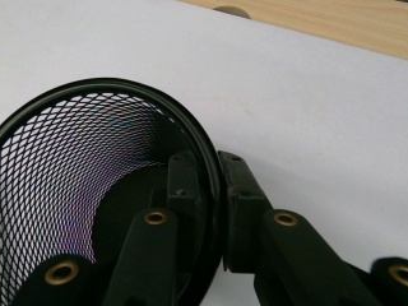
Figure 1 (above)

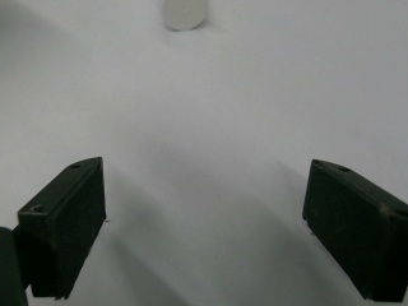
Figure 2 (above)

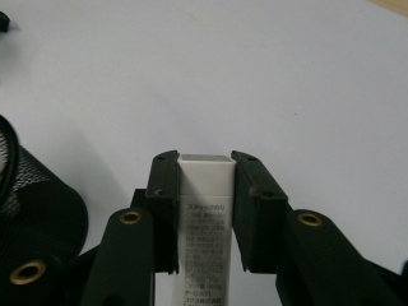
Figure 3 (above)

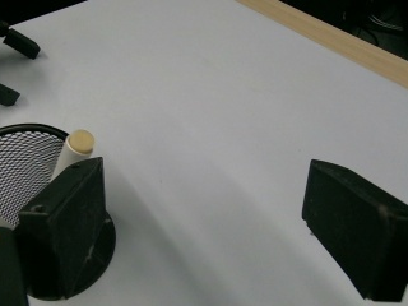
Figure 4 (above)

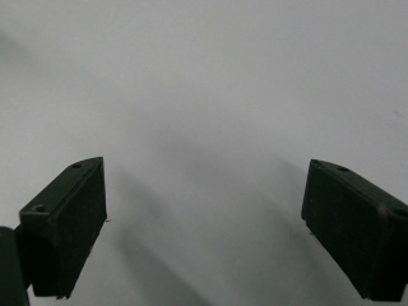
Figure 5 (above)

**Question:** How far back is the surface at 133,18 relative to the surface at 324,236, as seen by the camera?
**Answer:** Approx. 76 mm

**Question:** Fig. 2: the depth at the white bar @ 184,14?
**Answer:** Approx. 159 mm

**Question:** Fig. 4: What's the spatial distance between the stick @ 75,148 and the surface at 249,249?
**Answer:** Approx. 172 mm

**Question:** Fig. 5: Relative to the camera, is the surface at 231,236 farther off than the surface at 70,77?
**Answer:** No

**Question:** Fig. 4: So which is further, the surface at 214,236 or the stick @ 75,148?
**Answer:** The surface at 214,236

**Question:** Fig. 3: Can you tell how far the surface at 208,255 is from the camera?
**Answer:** Approx. 101 mm

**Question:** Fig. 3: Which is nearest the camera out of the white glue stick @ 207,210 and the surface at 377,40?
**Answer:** The white glue stick @ 207,210

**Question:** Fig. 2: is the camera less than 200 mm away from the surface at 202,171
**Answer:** Yes

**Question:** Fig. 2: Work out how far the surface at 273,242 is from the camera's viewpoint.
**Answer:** Approx. 111 mm

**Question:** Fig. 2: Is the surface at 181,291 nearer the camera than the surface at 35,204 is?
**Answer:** No

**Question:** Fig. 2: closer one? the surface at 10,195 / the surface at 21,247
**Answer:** The surface at 21,247

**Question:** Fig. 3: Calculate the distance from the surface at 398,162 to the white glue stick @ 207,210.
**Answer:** Approx. 197 mm

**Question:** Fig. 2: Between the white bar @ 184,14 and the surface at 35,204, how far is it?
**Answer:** Approx. 137 mm

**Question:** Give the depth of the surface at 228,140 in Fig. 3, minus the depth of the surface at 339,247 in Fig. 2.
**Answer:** 161 mm

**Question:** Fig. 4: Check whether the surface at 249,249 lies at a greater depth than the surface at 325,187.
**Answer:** Yes

